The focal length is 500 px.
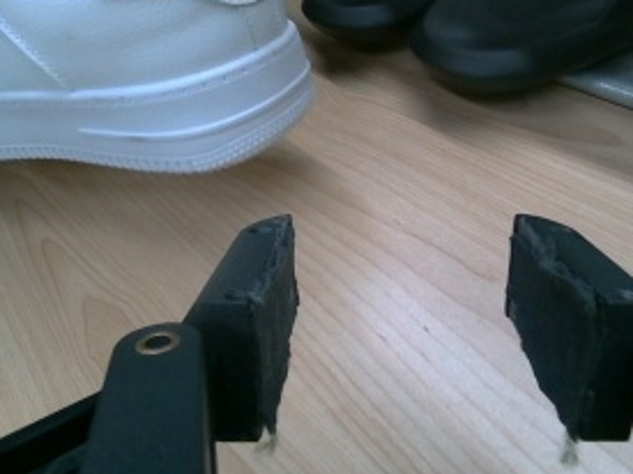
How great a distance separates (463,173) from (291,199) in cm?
8.8

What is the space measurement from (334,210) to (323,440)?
10.7cm

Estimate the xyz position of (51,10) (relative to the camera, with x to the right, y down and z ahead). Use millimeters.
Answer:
(-92, -79, 181)

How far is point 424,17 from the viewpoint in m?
0.253

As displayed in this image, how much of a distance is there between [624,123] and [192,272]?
0.220 m

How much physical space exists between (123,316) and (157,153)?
0.279ft

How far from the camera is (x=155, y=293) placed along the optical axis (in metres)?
0.249

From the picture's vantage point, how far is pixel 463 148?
24.4 cm

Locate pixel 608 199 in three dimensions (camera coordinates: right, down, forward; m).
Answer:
(0.127, -0.016, 0.205)

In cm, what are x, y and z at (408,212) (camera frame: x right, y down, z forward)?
(4.4, -1.1, 23.2)

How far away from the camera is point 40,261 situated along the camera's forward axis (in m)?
0.286

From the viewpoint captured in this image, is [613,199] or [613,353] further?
[613,199]

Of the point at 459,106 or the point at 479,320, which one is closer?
the point at 479,320

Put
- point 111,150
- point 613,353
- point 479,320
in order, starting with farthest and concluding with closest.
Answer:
point 111,150
point 479,320
point 613,353

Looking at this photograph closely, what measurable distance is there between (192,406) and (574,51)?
0.234 m

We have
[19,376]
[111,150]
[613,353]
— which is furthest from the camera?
[19,376]

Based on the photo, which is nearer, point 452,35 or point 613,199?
point 613,199

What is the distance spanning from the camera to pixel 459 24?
23.9 centimetres

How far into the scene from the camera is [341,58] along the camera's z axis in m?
0.316

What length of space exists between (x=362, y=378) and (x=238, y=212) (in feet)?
0.372

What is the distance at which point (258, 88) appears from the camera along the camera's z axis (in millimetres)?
197

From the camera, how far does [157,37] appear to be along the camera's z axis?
183 mm

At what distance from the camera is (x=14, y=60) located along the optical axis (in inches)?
8.00
